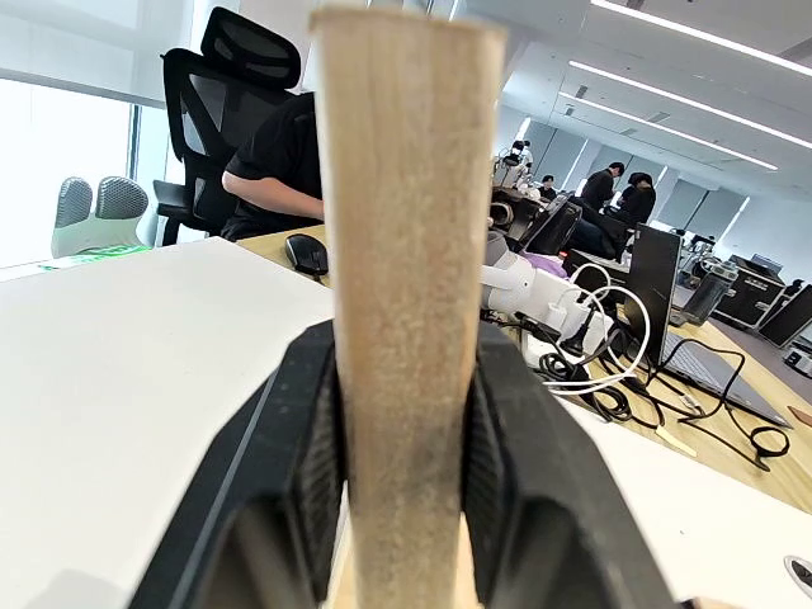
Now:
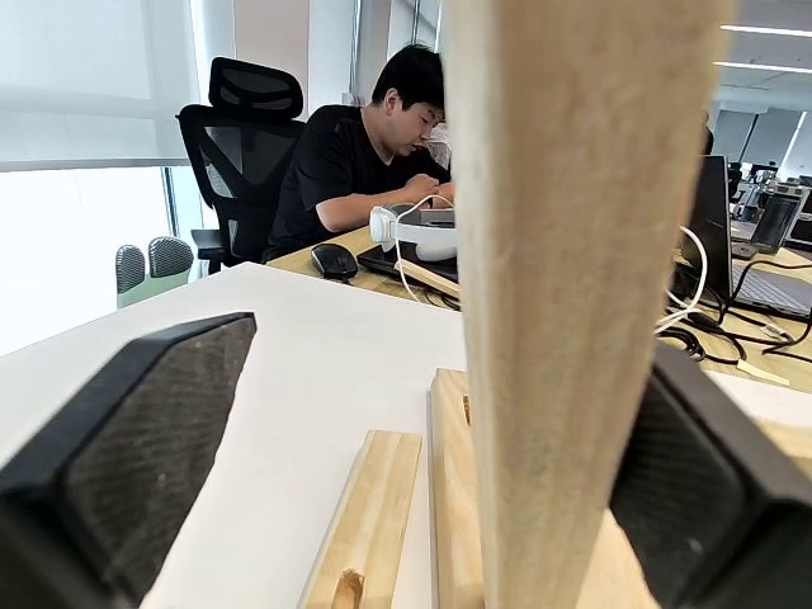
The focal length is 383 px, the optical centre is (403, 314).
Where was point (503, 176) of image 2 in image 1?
moved
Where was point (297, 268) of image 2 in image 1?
[269, 253]
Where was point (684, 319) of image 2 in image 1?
[621, 380]
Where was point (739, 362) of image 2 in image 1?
[658, 427]
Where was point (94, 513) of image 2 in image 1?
on the gripper
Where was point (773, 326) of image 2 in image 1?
[690, 397]
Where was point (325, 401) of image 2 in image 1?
hidden
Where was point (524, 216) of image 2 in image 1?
moved
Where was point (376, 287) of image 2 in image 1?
hidden
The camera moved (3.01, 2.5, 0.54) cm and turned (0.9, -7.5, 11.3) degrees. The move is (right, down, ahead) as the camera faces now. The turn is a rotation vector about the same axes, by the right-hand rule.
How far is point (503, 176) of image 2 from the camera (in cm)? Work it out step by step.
Match in image 1: it moved, so can't triangulate
Depth by eye: about 4.0 cm
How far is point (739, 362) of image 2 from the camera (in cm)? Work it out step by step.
Match in image 1: (658, 427)
Lens distortion: small
Corrected for the turn = (658, 427) rotated by (-0.9, 7.5, -11.3) degrees = (760, 383)
Shift in x = 760 - 739 = 21 px
Pixels from centre = 760 - 403 = 357 px
Depth = (focal length * move right - pixels from centre * move ahead) / shift = (383 * 3.01 - 357 * 0.54) / 21 = (1152.83 - 192.78) / 21 = 960.05 / 21 = 45.7 cm
